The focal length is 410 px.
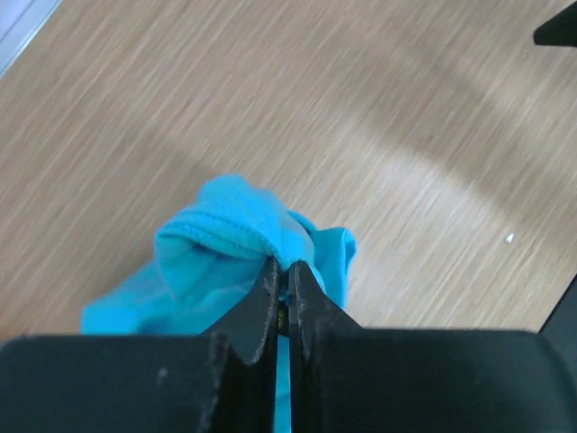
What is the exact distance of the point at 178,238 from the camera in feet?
0.532

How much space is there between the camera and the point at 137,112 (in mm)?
485

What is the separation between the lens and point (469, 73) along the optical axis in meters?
0.499

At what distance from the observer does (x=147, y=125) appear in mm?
485

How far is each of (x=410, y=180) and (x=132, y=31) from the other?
380mm

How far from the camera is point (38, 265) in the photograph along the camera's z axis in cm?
47.6

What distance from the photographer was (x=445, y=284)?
0.490 metres

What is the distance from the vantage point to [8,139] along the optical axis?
48.0cm

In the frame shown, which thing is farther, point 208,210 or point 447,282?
point 447,282

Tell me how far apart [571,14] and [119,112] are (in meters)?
0.452

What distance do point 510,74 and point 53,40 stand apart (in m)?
0.561

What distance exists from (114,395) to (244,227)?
11.8 cm

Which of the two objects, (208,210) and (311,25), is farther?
(311,25)

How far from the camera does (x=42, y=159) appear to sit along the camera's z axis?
48.0cm

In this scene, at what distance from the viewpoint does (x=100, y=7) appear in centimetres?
48.9

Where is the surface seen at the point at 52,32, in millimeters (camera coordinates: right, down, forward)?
(-282, -220, 486)

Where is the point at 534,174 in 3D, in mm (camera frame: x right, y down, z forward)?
(307, -53, 498)

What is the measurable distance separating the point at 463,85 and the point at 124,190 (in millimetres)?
431

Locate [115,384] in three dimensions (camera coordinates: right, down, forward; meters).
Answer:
(-0.013, 0.013, 0.031)

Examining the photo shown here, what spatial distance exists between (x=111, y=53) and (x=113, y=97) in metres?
0.053
